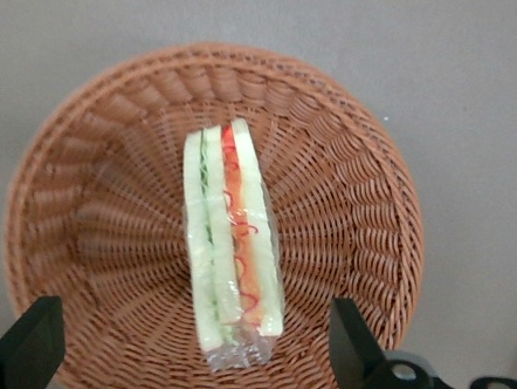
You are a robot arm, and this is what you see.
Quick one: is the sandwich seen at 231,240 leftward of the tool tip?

no

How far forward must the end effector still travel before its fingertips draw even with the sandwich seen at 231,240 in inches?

about 3.9 inches

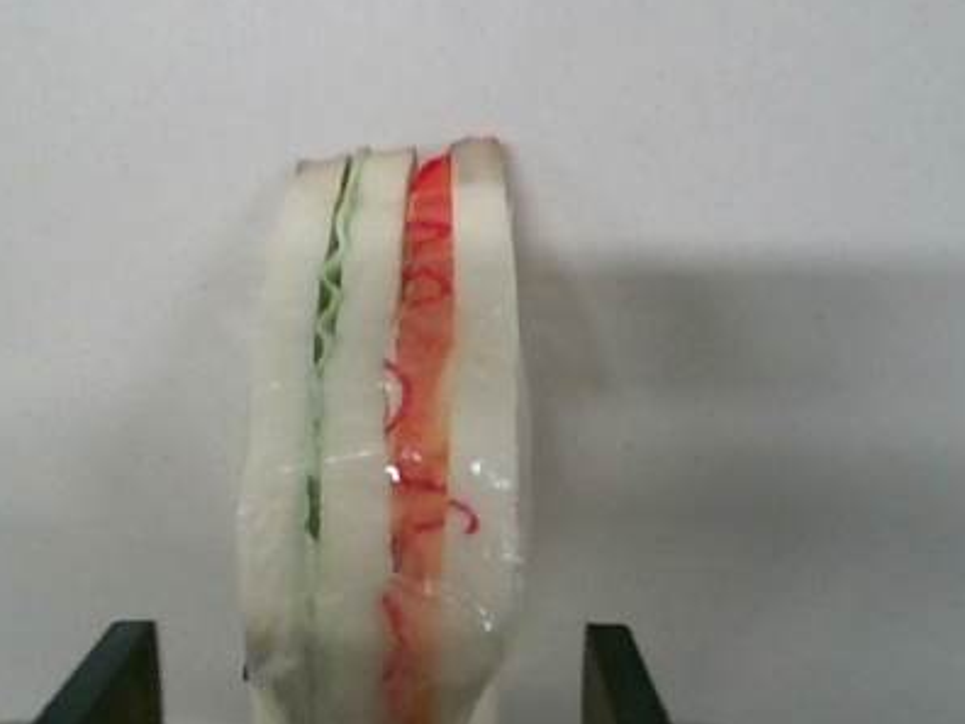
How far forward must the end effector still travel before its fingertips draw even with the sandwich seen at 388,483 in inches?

about 0.3 inches

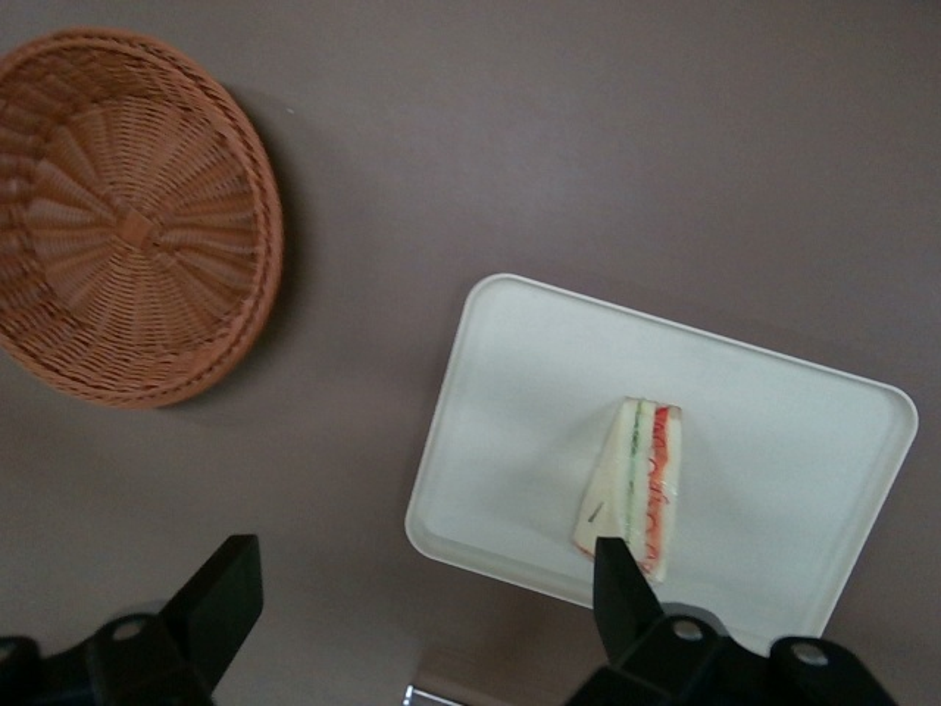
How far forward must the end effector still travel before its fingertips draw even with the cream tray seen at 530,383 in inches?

about 12.8 inches

